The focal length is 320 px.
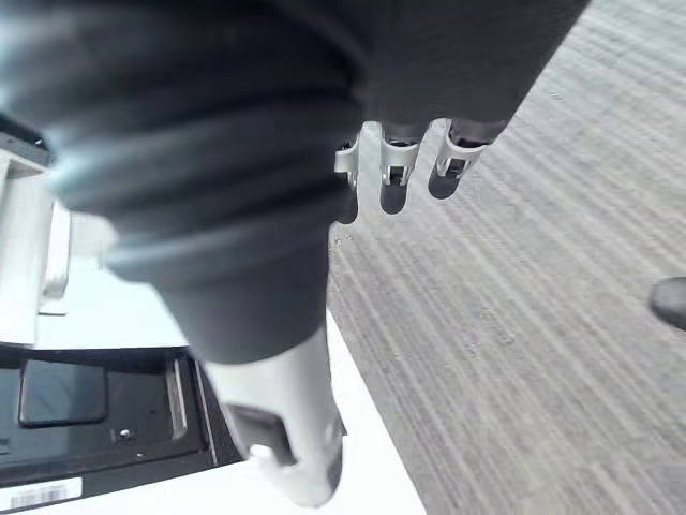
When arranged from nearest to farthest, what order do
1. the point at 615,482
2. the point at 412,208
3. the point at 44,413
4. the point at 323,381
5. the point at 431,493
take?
the point at 323,381, the point at 44,413, the point at 615,482, the point at 431,493, the point at 412,208

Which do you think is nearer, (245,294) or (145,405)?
(245,294)

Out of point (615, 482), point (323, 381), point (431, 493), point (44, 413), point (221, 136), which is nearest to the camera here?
point (221, 136)

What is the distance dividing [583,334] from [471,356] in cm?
18.8

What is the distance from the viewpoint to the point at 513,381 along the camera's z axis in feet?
1.93

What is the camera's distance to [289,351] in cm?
8.3

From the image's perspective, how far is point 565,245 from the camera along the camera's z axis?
0.60 meters

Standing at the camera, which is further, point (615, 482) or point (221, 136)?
point (615, 482)

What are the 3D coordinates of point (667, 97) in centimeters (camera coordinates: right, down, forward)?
(60.2, -31.4, 56.8)

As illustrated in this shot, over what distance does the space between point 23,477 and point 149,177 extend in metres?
0.37

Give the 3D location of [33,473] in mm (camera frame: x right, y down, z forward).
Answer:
(-259, 175, 272)

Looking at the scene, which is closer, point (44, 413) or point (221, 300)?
point (221, 300)

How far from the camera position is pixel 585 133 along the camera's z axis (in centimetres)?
63.4

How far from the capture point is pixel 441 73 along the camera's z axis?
0.07m

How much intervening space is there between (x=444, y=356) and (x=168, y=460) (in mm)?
515

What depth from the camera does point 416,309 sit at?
730mm

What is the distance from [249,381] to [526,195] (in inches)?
29.01

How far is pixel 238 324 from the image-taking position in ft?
0.24

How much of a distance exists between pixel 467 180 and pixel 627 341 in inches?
16.87

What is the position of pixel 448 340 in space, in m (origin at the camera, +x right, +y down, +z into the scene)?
(0.237, 0.145, 0.672)

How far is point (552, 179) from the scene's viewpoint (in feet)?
2.11

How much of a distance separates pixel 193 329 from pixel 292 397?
0.03 meters

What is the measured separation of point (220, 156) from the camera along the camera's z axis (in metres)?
0.05
